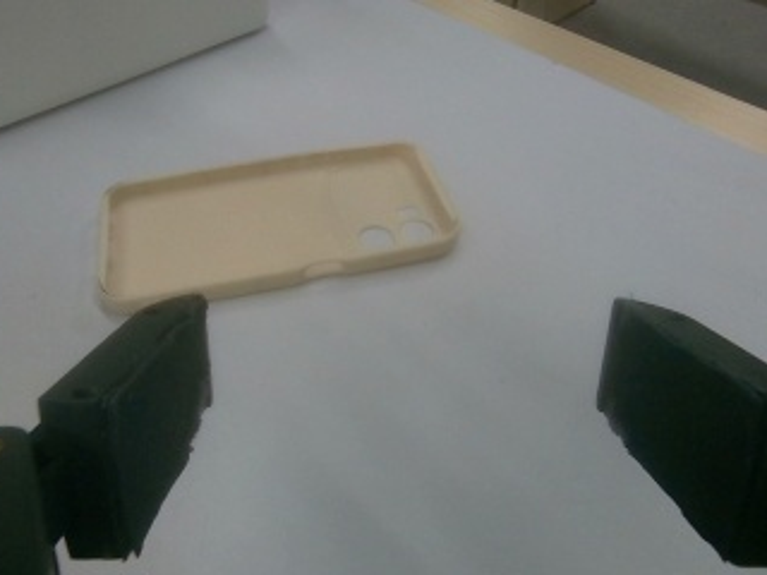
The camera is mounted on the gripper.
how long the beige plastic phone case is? About 171 mm.
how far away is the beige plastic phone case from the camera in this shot About 257 mm.
